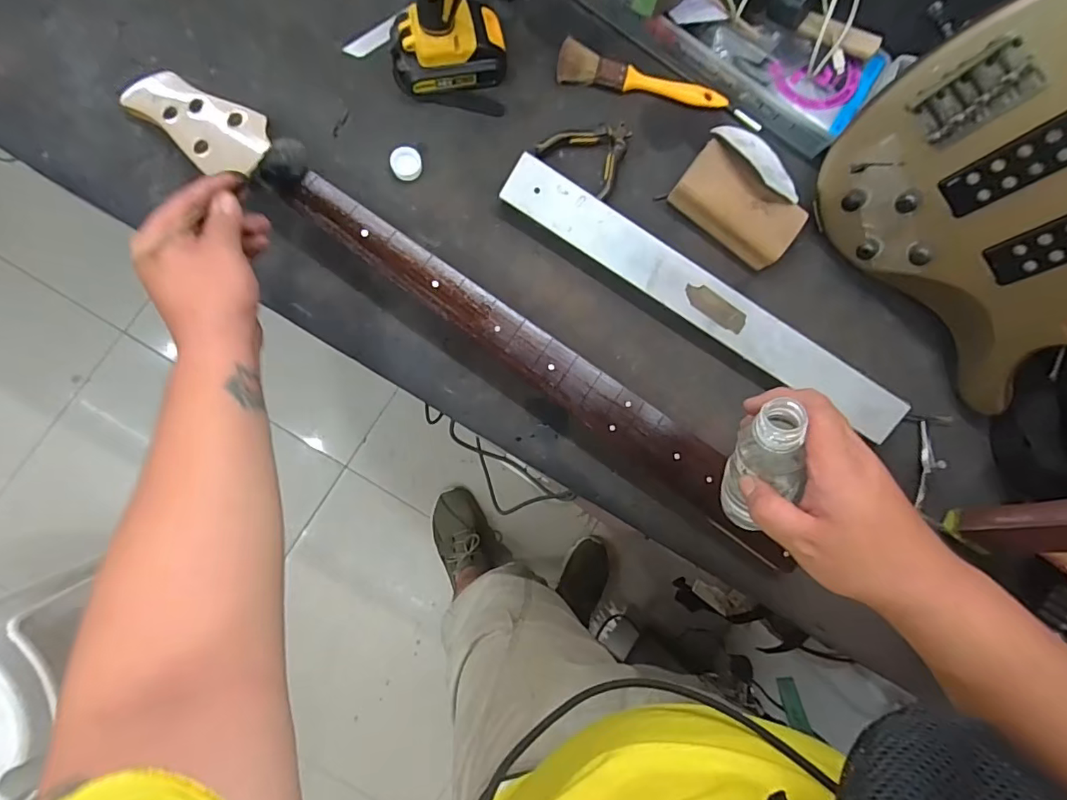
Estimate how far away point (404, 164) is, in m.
0.529
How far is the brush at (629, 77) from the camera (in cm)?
56.7
